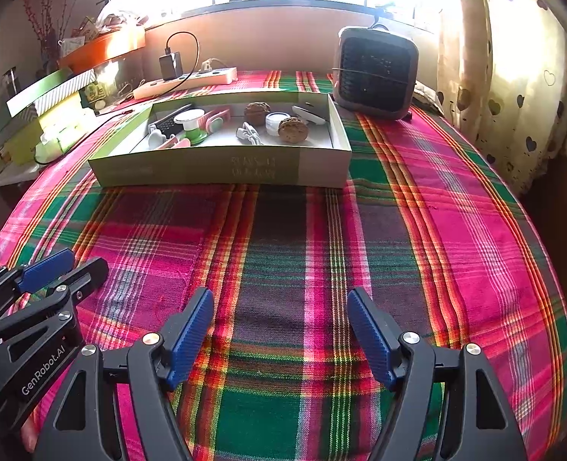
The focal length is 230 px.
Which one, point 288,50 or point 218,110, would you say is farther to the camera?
point 288,50

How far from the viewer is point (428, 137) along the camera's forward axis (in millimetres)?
270

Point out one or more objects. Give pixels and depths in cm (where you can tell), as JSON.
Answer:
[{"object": "white cable", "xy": [248, 133]}, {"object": "green-based spool", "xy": [194, 125], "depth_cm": 21.7}]

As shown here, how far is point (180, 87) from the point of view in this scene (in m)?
0.410

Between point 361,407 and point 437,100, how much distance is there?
1.764 feet

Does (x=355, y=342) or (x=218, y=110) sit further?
(x=218, y=110)

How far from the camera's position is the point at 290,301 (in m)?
0.122

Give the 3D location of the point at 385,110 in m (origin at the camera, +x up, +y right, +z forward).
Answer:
(0.168, 0.144, 0.273)

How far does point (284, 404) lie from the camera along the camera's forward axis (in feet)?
0.282

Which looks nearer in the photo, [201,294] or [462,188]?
[201,294]

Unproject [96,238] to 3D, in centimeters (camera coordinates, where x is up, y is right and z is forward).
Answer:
(-0.7, -15.4, 14.8)

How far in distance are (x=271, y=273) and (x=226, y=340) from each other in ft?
0.152

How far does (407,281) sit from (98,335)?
196 millimetres

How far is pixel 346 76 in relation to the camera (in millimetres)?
262

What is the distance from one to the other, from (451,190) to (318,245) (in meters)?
0.162

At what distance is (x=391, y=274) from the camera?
132 mm

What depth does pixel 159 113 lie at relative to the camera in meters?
0.265

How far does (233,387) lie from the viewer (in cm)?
9.1
